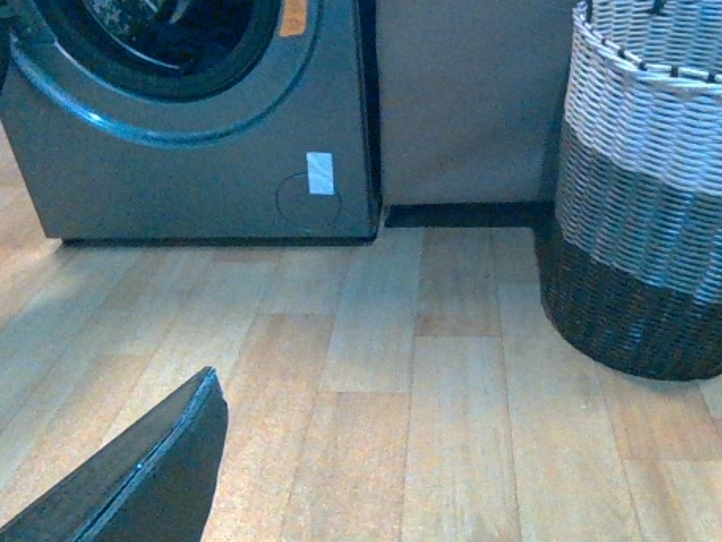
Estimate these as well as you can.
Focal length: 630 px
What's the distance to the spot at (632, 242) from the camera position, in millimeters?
743 mm
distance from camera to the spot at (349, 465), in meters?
0.761 m
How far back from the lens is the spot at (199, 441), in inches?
3.7 in
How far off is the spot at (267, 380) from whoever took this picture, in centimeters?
88.8 cm
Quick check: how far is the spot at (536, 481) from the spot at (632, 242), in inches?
12.1 in
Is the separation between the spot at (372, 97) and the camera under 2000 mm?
yes
